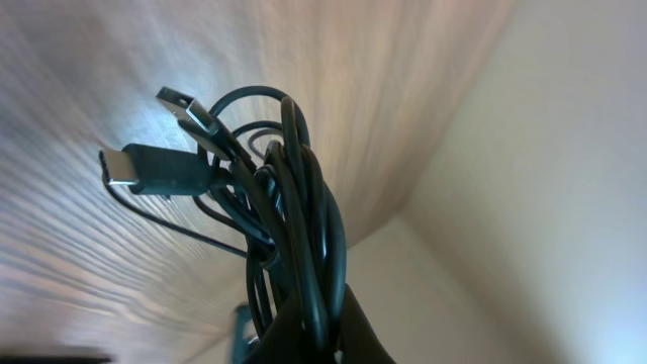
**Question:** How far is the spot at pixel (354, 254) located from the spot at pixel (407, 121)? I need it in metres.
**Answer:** Roughly 0.604 meters.

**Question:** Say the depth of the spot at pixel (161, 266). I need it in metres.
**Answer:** It's 0.403 meters away.

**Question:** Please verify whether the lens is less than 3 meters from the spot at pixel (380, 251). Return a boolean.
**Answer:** True

